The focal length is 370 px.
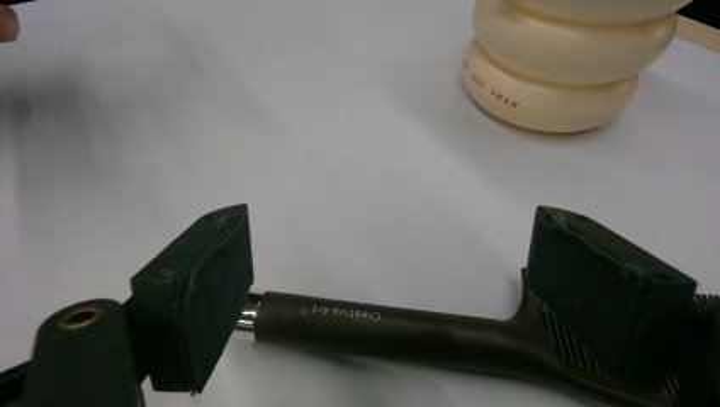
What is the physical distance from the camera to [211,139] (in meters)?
0.226

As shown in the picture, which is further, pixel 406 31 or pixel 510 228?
pixel 406 31

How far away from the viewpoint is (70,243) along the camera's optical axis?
179 mm

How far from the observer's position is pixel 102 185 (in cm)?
20.3

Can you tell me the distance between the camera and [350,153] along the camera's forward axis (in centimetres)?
21.6

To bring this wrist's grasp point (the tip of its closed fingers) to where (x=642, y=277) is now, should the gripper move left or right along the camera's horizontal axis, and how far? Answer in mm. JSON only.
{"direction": "right", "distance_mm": 41}

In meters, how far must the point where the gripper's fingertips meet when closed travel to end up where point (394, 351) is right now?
0.049

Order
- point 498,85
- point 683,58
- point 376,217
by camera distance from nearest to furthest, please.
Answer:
1. point 376,217
2. point 498,85
3. point 683,58

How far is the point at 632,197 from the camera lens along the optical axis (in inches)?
7.46

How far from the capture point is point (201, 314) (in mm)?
67

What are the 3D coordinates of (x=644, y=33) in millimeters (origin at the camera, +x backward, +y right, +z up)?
(-175, 136, 81)

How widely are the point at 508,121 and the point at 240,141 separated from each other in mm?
162

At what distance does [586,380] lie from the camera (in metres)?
0.125

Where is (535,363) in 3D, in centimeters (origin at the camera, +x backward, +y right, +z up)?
(-12.8, 6.1, -5.6)

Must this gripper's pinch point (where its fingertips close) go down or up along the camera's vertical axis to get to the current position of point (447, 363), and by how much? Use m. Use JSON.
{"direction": "down", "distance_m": 0.051}

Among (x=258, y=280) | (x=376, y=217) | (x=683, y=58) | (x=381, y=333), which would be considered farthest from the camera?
(x=683, y=58)

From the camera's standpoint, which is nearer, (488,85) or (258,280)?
(258,280)

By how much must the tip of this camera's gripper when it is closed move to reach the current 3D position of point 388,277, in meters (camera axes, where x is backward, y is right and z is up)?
(-0.051, 0.004, -0.026)

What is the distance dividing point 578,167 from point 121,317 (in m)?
0.219

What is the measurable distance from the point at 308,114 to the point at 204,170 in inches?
2.91

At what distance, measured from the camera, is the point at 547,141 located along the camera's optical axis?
0.218 m

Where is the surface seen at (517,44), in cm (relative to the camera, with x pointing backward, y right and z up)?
(-18.9, 8.1, 8.2)

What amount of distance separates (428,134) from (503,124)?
0.158ft

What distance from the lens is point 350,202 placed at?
0.192 metres

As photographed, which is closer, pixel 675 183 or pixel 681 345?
pixel 681 345

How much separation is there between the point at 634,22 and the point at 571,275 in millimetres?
155

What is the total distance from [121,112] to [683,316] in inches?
11.55
